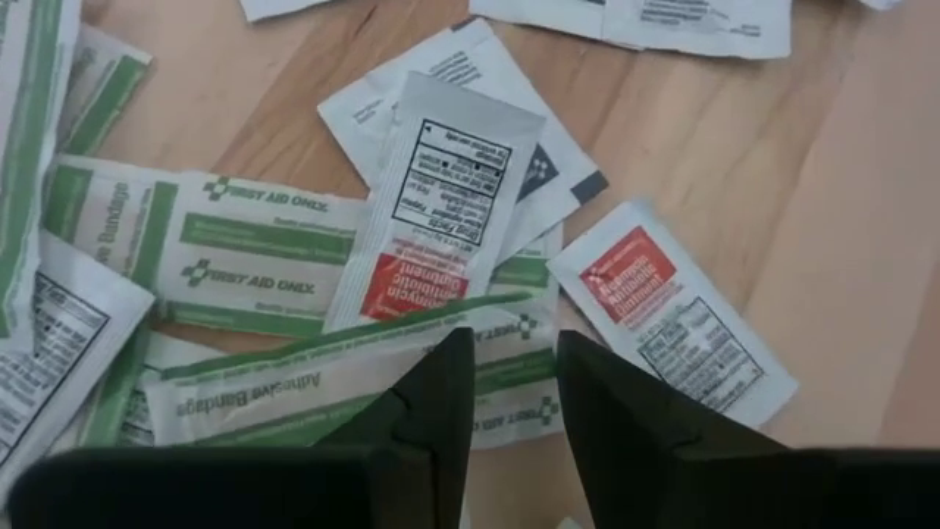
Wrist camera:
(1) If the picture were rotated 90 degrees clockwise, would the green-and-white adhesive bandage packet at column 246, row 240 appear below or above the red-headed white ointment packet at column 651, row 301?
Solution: above
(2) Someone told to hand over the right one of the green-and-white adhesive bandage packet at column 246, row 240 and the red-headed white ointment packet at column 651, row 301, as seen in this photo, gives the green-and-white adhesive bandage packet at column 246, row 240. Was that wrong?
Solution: yes
